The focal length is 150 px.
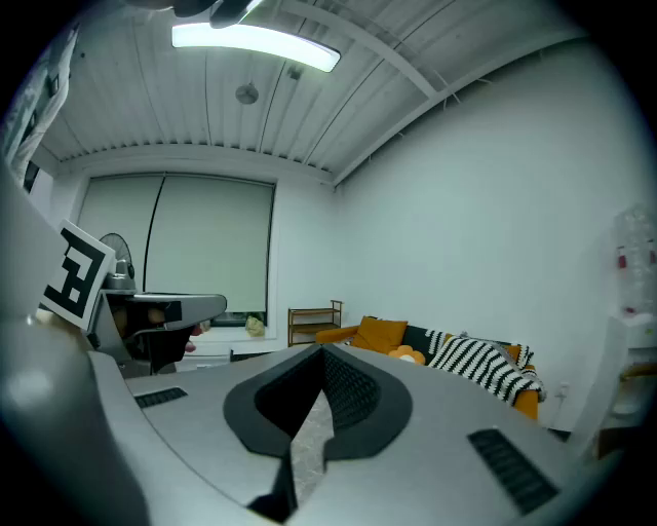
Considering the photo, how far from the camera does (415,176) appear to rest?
3.898 ft

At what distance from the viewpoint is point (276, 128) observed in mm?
1354

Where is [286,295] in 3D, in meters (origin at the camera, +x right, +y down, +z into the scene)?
(-0.479, 0.343, 1.812)

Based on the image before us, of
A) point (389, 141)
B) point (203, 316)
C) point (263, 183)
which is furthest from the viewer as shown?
point (263, 183)

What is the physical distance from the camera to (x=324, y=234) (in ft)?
6.934

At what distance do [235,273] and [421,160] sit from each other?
2289 millimetres

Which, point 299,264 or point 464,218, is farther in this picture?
point 299,264

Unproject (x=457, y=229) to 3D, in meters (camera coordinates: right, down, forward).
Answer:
(0.928, -0.265, 0.900)

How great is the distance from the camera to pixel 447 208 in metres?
0.962

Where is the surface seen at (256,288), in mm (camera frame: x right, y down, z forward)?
(-868, 263, 1800)

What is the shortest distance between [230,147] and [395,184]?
204.6 centimetres

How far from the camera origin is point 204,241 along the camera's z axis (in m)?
1.556

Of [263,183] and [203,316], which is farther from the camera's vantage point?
[263,183]

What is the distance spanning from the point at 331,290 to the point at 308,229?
868 millimetres

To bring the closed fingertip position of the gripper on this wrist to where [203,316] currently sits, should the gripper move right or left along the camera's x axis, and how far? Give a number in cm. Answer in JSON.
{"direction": "left", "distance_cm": 13.1}

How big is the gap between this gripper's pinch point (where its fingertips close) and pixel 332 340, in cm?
143.2

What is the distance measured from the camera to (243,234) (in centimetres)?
177.6

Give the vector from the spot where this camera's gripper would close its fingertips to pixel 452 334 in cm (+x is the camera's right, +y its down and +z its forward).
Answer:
(89.4, 42.6, 76.7)

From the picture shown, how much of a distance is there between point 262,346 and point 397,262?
5.688 feet

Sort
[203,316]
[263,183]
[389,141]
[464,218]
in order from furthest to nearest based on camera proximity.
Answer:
[263,183], [389,141], [464,218], [203,316]

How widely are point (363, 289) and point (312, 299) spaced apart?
66.7 cm

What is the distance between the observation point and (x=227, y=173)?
1.621 meters

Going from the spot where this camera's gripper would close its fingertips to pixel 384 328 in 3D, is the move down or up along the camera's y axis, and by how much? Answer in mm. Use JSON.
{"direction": "down", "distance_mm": 479}

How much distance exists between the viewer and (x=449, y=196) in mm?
940

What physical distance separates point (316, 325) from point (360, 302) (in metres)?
0.617

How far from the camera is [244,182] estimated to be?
1791 millimetres

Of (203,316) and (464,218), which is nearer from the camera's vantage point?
(203,316)
